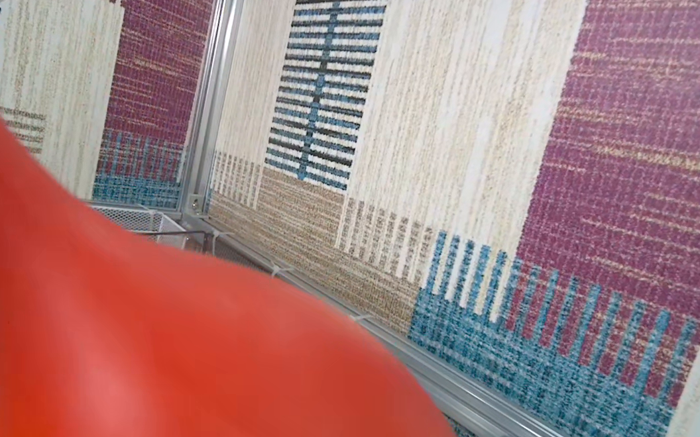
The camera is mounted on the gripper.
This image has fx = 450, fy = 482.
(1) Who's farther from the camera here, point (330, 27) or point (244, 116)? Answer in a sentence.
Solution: Ranking point (330, 27) and point (244, 116) by depth, the farther comes out as point (244, 116).
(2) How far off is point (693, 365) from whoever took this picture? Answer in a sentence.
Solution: Measured from the camera, point (693, 365) is 35.5 centimeters away.
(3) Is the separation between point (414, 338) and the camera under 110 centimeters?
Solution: yes
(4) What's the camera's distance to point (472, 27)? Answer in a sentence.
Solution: The depth of point (472, 27) is 44.7 centimeters.
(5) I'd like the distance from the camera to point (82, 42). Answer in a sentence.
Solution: The camera depth at point (82, 42) is 55.3 centimeters.
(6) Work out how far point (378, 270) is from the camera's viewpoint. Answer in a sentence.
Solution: Measured from the camera, point (378, 270) is 51.6 centimeters away.
